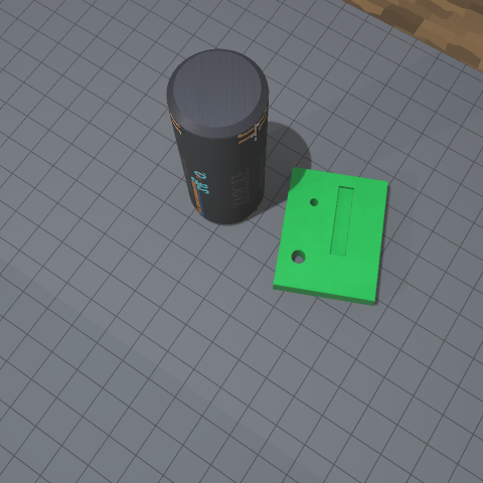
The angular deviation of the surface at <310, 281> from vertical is 90 degrees.
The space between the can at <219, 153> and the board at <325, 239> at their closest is 0.7 inches.
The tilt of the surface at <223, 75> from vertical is 90 degrees.
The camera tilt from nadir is 19 degrees.
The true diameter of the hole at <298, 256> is 0.4 inches.
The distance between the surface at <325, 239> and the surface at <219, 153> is 4.8 inches.
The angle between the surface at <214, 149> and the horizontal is 90 degrees.
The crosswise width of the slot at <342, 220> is 0.4 inches.
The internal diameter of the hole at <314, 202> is 0.2 inches.
